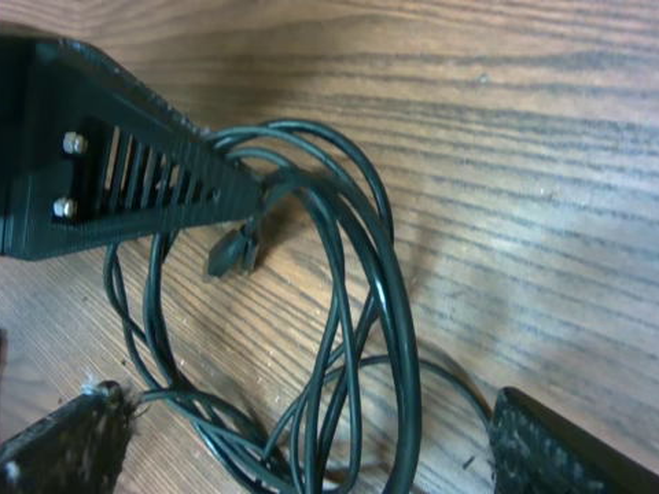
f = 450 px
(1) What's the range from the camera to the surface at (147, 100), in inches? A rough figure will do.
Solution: Measured from the camera, the surface at (147, 100) is 6 in away.
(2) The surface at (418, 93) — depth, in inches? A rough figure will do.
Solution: Looking through the camera, the surface at (418, 93) is about 8 in away.
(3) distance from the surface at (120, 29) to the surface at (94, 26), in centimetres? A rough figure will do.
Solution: The vector from the surface at (120, 29) to the surface at (94, 26) has a length of 3 cm.
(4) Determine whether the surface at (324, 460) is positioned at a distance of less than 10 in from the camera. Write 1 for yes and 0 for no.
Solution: 1
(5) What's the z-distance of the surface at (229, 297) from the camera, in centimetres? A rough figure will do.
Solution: The surface at (229, 297) has a depth from the camera of 23 cm.
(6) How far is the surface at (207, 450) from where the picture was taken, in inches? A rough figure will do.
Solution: Seen from the camera, the surface at (207, 450) lies at a depth of 9 in.
